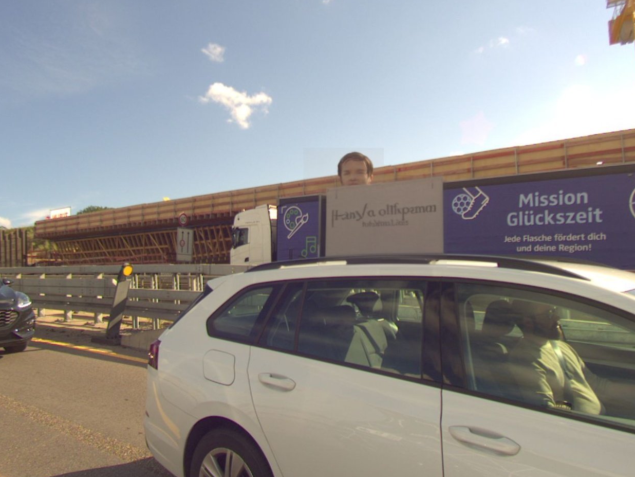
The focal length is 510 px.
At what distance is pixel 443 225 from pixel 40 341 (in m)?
12.6

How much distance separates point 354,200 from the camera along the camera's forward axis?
19.4 m

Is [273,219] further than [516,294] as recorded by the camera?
Yes

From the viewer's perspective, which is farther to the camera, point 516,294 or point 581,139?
point 581,139

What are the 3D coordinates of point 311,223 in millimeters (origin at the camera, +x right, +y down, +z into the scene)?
(-248, -589, 20479)

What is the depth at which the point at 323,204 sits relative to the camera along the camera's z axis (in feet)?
66.2

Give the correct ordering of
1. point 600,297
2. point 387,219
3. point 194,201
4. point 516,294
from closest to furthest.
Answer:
point 600,297
point 516,294
point 387,219
point 194,201

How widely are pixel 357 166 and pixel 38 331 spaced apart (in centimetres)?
1822

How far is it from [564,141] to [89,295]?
18276mm

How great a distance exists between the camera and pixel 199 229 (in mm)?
36389

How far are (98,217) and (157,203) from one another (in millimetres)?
7548

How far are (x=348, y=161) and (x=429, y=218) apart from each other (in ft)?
31.1

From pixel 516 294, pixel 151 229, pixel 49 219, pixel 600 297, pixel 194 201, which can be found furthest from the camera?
pixel 49 219

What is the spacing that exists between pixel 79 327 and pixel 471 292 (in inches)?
418

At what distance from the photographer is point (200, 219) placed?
3260 cm

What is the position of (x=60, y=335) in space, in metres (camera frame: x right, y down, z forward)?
(-5.26, 1.92, 10.08)

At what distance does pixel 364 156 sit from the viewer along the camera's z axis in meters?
25.8

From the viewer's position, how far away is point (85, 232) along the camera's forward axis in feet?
132

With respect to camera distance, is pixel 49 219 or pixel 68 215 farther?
pixel 49 219

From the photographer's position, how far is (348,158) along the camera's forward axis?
26.3m

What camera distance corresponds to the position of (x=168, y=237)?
40.6m

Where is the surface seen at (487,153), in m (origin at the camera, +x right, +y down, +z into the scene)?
(7.18, -3.49, 22.49)

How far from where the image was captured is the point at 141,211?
36092mm
